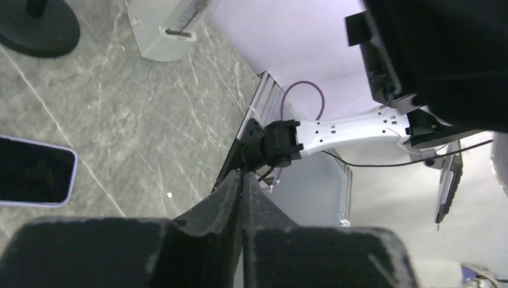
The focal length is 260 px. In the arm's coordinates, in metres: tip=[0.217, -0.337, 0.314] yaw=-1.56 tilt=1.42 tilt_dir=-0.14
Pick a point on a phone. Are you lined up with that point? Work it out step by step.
Phone: pixel (38, 163)
Where the gripper would land if lowered straight down: (85, 229)
Gap right in the picture ≈ -0.074 m
Gap up in the picture ≈ 0.065 m
Picture right, in the arm's axes = (cos(yaw), sin(yaw)) = (cos(-1.56), sin(-1.56)) = (0.011, -1.000)
Picture up, in the arm's axes = (-sin(yaw), cos(yaw)) = (1.000, 0.011)
Move = gap right × picture right + gap up × picture up = -0.074 × (0.011, -1.000) + 0.065 × (1.000, 0.011) = (0.064, 0.075) m
New position = tip + move = (0.217, -0.337) + (0.064, 0.075) = (0.281, -0.262) m
Length of the move = √(0.064² + 0.075²) = 0.099 m
Lined up (within 0.02 m)? 0.099 ≥ 0.02, so no
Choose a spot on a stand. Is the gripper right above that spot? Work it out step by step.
Stand: pixel (39, 24)
Where the gripper would land if lowered straight down: (85, 229)
Gap right in the picture ≈ -0.132 m
Gap up in the picture ≈ 0.244 m
Picture right, in the arm's axes = (cos(yaw), sin(yaw)) = (cos(-1.56), sin(-1.56)) = (0.011, -1.000)
Picture up, in the arm's axes = (-sin(yaw), cos(yaw)) = (1.000, 0.011)
Move = gap right × picture right + gap up × picture up = -0.132 × (0.011, -1.000) + 0.244 × (1.000, 0.011) = (0.243, 0.135) m
New position = tip + move = (0.217, -0.337) + (0.243, 0.135) = (0.460, -0.202) m
Length of the move = √(0.243² + 0.135²) = 0.278 m
Lined up (within 0.02 m)? 0.278 ≥ 0.02, so no
